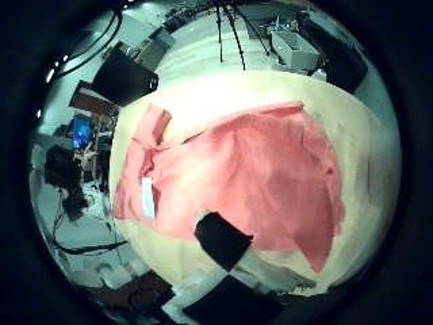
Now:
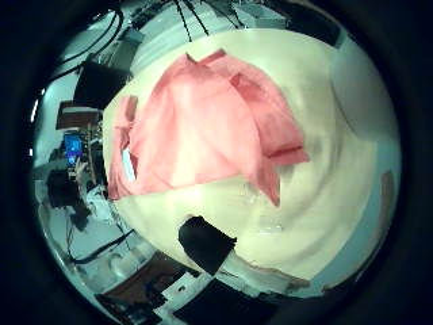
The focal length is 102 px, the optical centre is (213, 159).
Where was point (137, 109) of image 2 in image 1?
[167, 128]
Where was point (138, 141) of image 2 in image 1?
[168, 176]
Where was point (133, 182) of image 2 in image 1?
[150, 218]
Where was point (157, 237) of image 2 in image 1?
[160, 264]
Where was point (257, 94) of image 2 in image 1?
[324, 171]
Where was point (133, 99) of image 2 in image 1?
[165, 116]
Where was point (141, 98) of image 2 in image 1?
[176, 118]
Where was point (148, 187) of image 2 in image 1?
[173, 231]
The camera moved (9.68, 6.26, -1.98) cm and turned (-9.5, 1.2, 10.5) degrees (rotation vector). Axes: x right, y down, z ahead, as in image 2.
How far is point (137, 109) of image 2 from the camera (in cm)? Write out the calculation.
In image 1: (167, 128)
Lens distortion: too large to triangulate
Depth ≈ 24.8 cm
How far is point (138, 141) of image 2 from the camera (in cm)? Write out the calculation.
In image 1: (168, 176)
Lens distortion: too large to triangulate
Depth ≈ 21.3 cm
